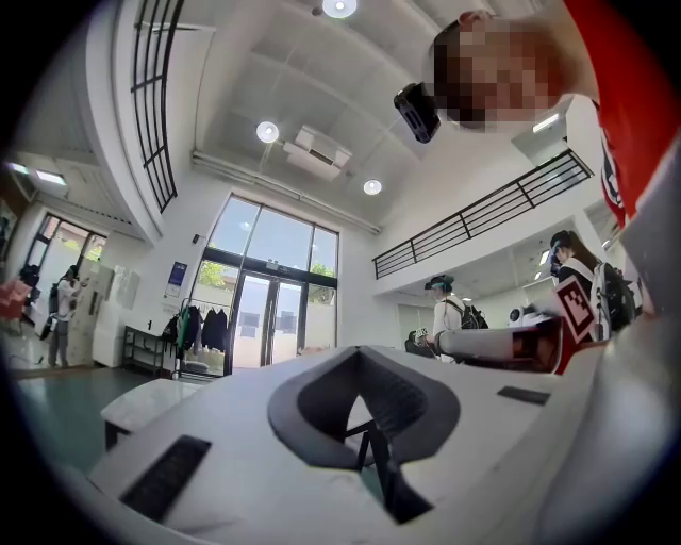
Question: The spot at (299, 147) vs the spot at (372, 314): is the first one nearer the camera?
Answer: Yes.

Question: Tell me the distance between the spot at (372, 314) and the spot at (370, 336).
Answer: Just about 0.71 metres.

Question: does the spot at (308, 181) sit further than 8.4 metres away from the lens
Answer: No.

Question: So how far away from us is the spot at (463, 291) in this picture?
Answer: The spot at (463, 291) sits about 5.07 metres away.

Question: Tell me the distance from the camera to the spot at (370, 336).
Answer: I'd estimate 4.69 metres.

